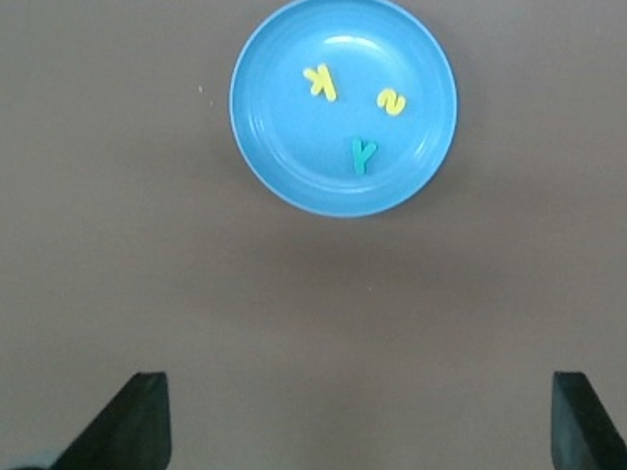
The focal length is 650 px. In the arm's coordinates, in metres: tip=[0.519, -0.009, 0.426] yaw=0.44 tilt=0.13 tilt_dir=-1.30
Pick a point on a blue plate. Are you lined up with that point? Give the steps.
Blue plate: at (343, 92)
Going straight down, the gripper lands at: (402, 105)
Offset right in the image ≈ -0.052 m
Offset up in the image ≈ 0.011 m
Image right, in the arm's axes = (cos(yaw), sin(yaw)) = (cos(0.44), sin(0.44)) = (0.905, 0.426)
Image up, in the arm's axes = (-sin(yaw), cos(yaw)) = (-0.426, 0.905)
Move = offset right × image right + offset up × image up = -0.052 × (0.905, 0.426) + 0.011 × (-0.426, 0.905) = (-0.052, -0.012) m
Goal = tip + move = (0.519, -0.009) + (-0.052, -0.012) = (0.467, -0.021) m
Distance to move = √((-0.052)² + (-0.012)²) = 0.053 m
Lined up (within 0.02 m)? 0.053 ≥ 0.02, so no
